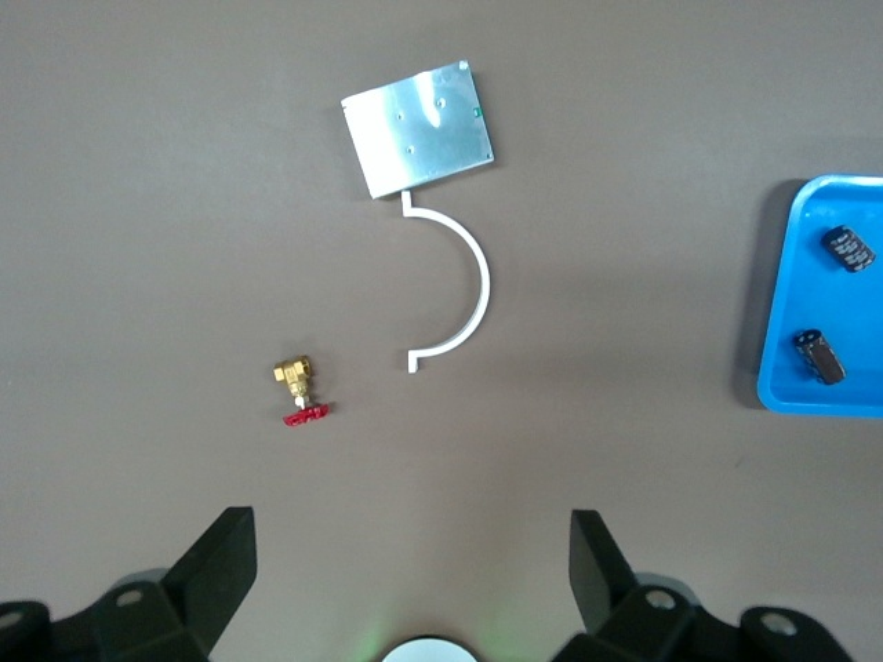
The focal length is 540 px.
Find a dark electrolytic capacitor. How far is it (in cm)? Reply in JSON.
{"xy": [810, 344], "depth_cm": 59.3}
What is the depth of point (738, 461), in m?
0.655
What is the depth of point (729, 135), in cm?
56.8
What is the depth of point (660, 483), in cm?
66.1
